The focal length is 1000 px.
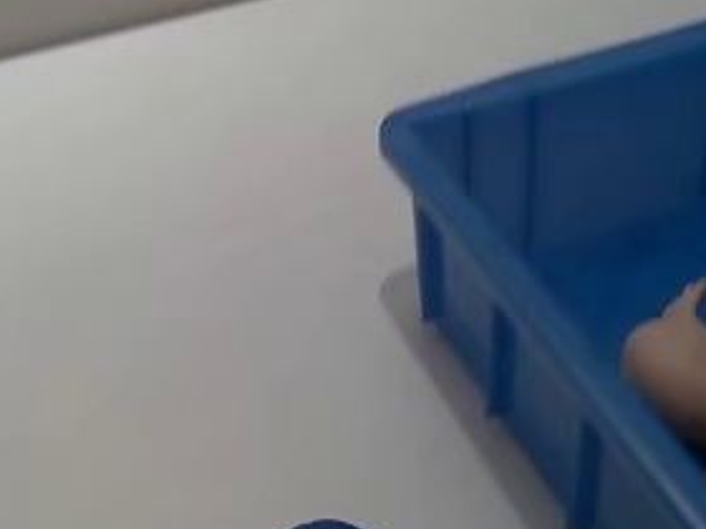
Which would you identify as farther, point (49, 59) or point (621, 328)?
point (49, 59)

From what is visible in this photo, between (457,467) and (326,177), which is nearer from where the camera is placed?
(457,467)

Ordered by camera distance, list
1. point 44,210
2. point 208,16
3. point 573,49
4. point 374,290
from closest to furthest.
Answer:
point 374,290 → point 44,210 → point 573,49 → point 208,16

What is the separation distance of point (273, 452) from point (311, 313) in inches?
2.29

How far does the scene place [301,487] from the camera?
0.282 meters

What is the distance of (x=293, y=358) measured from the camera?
31.8 centimetres

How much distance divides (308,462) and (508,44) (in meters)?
0.257

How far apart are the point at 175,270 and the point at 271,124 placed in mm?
98

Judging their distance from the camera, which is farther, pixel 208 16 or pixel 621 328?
pixel 208 16

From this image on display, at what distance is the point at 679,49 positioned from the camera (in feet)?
1.040

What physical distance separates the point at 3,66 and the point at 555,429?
337mm

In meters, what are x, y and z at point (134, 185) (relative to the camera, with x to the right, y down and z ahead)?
(-0.087, -0.031, 0.391)

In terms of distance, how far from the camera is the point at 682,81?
1.057 feet

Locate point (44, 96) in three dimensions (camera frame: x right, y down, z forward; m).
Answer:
(-0.141, -0.076, 0.448)

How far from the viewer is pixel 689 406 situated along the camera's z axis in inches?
10.27

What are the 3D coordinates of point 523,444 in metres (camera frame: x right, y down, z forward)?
(0.049, 0.052, 0.291)

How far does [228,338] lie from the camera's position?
325 millimetres

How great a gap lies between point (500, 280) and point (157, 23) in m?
0.321

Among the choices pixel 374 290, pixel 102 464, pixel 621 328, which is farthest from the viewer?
pixel 374 290

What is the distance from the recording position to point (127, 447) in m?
0.292

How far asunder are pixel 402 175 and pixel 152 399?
0.344ft

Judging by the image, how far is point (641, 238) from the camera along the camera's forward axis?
34.6 centimetres

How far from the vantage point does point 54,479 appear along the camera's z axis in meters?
0.283
